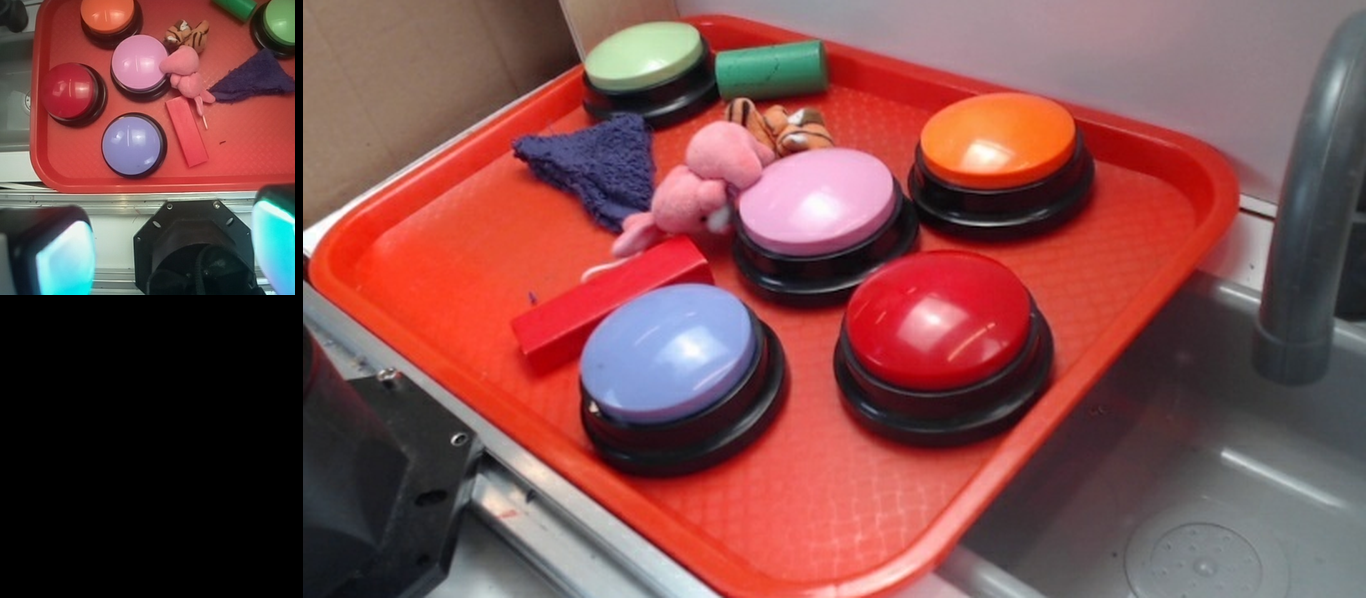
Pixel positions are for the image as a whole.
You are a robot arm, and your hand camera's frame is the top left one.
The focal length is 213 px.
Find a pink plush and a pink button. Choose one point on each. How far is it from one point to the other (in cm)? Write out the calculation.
Pink plush: at (186, 76), depth ≈ 25.2 cm
Pink button: at (139, 64), depth ≈ 25.5 cm
Difference in the image plane ≈ 5.9 cm
Depth difference = 25.5 - 25.2 = 0.3 cm
Straight-line distance = sqrt(difference in the image plane^2 + depth difference^2) = sqrt(5.9^2 + 0.3^2) = 5.9 cm
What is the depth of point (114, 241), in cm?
27.7
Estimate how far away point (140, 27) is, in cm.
28.6
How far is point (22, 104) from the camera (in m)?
0.283
